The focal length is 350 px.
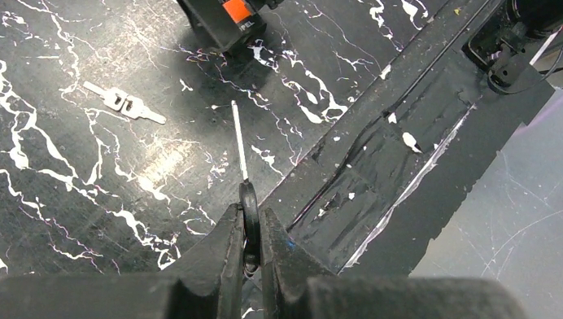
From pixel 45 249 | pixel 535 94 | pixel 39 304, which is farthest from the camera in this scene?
pixel 535 94

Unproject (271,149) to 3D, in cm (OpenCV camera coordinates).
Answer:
(-1.0, -1.0, 34.5)

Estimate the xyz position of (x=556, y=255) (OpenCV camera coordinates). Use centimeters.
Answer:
(29.6, 10.5, 39.4)

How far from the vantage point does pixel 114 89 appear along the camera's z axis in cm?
31.9

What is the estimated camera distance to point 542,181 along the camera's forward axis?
16.05 inches

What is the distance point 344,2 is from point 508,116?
22.5cm

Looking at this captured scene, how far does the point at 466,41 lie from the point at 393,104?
0.13m

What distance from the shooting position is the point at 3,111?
0.29 m

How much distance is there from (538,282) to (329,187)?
0.813 feet

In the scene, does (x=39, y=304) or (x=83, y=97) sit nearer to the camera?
(x=39, y=304)

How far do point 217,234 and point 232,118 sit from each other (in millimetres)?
246

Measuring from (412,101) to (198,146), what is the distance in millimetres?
236

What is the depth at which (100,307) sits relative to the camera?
0.099 feet

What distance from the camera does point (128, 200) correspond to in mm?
306

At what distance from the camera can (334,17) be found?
1.272 feet

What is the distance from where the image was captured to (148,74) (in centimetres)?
33.1

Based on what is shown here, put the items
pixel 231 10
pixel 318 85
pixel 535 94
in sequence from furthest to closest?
pixel 535 94, pixel 318 85, pixel 231 10

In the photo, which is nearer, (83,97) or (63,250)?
(63,250)

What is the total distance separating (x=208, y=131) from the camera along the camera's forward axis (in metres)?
0.33

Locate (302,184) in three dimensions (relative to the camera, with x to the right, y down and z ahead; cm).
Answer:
(2.0, 2.5, 35.0)

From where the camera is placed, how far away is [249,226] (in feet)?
0.40

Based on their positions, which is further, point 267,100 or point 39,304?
point 267,100

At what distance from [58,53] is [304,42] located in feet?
0.79
